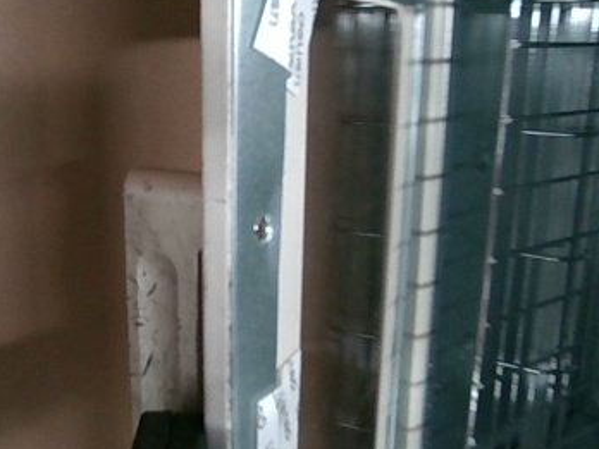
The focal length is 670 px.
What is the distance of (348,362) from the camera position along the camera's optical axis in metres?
0.306

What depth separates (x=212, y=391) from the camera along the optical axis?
139 mm

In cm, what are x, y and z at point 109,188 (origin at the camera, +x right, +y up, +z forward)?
(-6.8, 1.3, 23.3)

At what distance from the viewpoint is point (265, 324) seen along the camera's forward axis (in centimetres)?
14.8

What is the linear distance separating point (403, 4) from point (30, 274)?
0.161m

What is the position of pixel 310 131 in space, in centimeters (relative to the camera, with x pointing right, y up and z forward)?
(0.4, 4.0, 28.5)

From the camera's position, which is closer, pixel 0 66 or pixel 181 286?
pixel 181 286

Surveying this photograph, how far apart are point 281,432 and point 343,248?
144 mm

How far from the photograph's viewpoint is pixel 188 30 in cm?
24.1

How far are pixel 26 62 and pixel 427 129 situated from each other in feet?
0.502

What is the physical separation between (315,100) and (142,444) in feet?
0.593

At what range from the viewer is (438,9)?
25.5 cm

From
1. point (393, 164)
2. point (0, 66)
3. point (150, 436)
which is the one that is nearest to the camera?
point (150, 436)

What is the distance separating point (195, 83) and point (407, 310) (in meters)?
0.131

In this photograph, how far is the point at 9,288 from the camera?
8.52 inches

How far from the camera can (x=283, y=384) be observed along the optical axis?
0.517 ft

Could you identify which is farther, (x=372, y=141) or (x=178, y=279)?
(x=372, y=141)

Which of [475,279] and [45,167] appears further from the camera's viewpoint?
[475,279]

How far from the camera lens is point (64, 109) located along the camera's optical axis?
0.709 ft

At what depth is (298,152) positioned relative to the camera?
15.2 cm

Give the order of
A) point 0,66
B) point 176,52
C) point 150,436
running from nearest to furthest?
1. point 150,436
2. point 0,66
3. point 176,52

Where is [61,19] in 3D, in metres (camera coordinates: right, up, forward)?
(-0.078, 0.068, 0.209)

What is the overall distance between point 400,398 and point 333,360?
1.32 inches
